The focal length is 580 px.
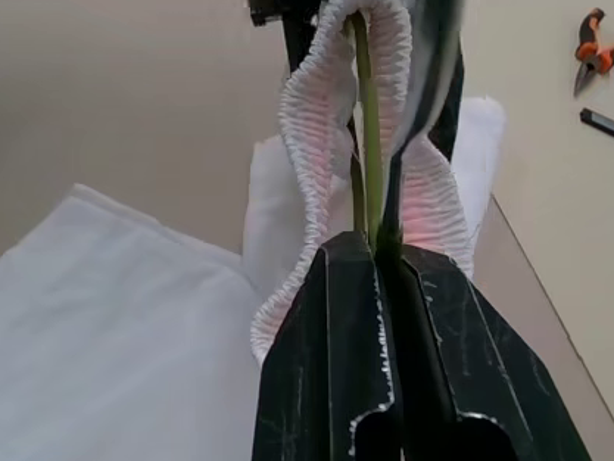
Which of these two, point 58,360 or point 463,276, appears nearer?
point 463,276

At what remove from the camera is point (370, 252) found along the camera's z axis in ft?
0.276

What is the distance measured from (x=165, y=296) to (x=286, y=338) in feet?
0.813

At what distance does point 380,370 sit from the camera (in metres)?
0.062

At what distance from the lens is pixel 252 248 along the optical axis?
322 millimetres

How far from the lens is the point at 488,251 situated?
1.239ft

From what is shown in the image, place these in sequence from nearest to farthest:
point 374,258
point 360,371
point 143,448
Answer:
point 360,371
point 374,258
point 143,448

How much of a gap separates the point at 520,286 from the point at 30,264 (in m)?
0.287

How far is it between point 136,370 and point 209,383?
0.118 ft

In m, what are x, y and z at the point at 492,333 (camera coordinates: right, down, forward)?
(0.022, 0.012, 0.067)

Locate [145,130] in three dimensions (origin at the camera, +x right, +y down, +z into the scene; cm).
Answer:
(-9.9, -6.2, 36.0)

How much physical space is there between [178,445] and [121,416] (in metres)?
0.030

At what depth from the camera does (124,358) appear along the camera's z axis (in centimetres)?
28.8

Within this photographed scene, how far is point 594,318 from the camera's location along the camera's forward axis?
36.8 cm

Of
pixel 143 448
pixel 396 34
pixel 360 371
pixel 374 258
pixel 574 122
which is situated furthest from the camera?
pixel 574 122

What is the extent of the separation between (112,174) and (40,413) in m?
0.134

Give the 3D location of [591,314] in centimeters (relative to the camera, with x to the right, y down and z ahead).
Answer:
(18.5, 5.5, 36.9)

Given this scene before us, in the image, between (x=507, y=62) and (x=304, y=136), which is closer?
(x=304, y=136)

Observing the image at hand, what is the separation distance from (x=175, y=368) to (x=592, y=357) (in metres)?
0.249

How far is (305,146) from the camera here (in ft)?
0.487

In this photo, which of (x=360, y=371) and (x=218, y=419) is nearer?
(x=360, y=371)

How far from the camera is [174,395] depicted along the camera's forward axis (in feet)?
0.933

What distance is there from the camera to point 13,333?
0.926 feet
